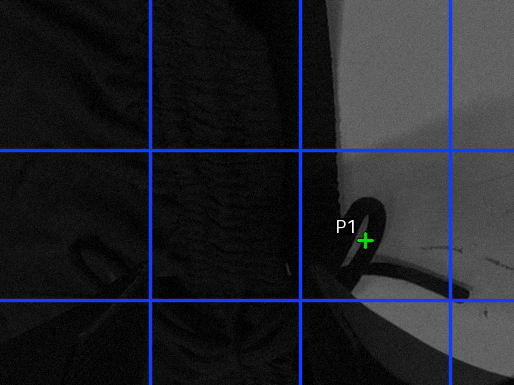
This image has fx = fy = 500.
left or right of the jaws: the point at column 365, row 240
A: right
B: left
A
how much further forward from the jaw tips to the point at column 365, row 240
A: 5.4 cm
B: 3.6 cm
B
